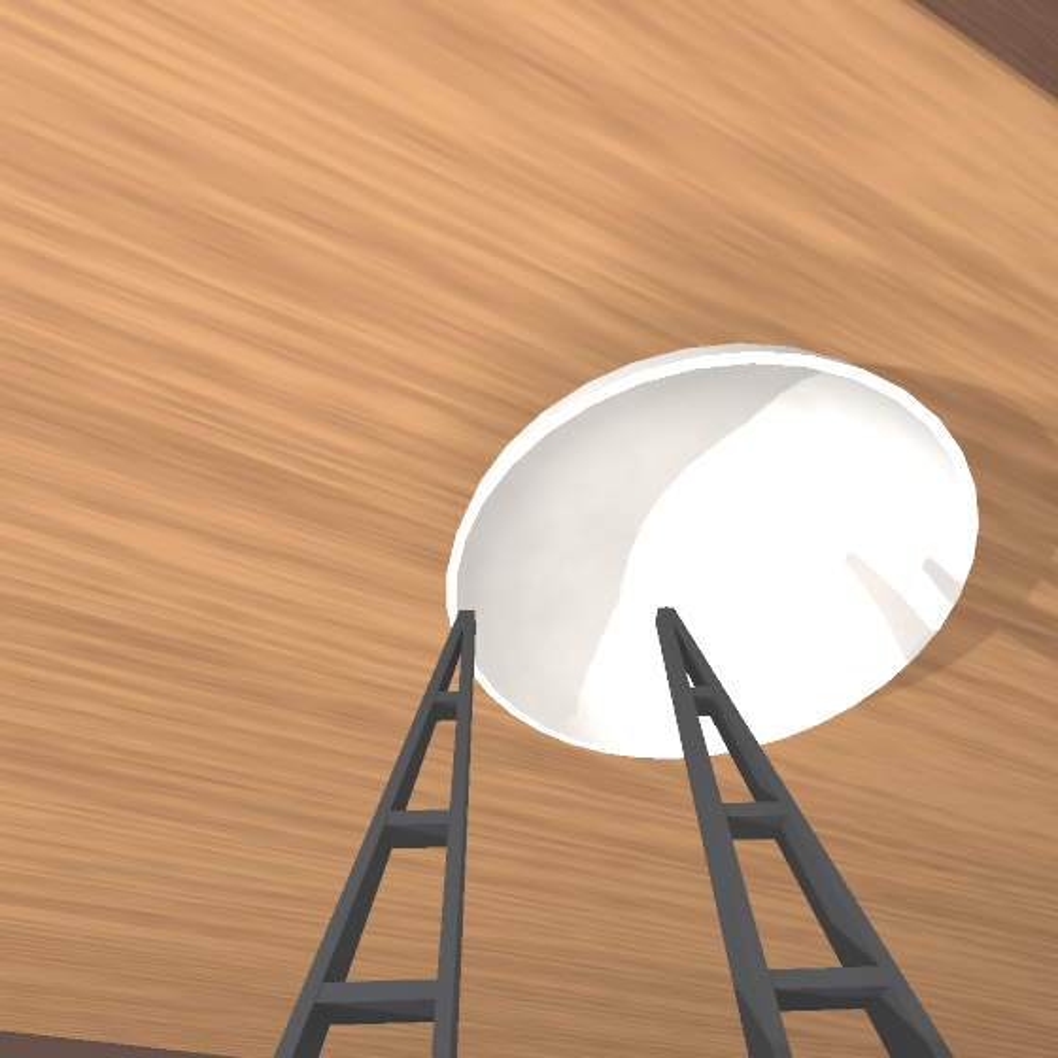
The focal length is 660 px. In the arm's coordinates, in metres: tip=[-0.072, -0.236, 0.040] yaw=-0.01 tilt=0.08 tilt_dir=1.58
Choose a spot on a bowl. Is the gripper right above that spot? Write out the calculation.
Bowl: at (722, 529)
Spot straight below the gripper: (546, 426)
Offset right in the image ~ 0.071 m
Offset up in the image ~ -0.058 m
Image right, in the arm's axes = (cos(yaw), sin(yaw)) = (cos(-0.01), sin(-0.01)) = (1.000, -0.010)
Image up, in the arm's axes = (-sin(yaw), cos(yaw)) = (0.010, 1.000)
Move = offset right * image right + offset up * image up = 0.071 * (1.000, -0.010) + (-0.058) * (0.010, 1.000) = (0.070, -0.059) m
Target = tip + move = (-0.072, -0.236) + (0.070, -0.059) = (-0.002, -0.295) m
Length of the move = sqrt(0.070**2 + (-0.059)**2) = 0.092 m
Lined up (within 0.02 m)? 0.092 >= 0.02, so no
